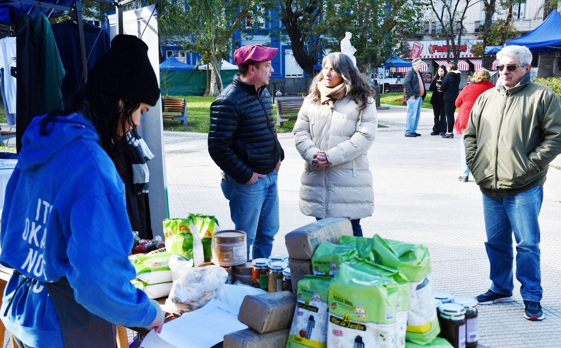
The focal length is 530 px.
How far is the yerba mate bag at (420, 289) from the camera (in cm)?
186.9
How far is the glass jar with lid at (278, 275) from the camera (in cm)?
241.0
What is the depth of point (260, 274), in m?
2.566
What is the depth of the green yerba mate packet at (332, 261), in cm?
200.0
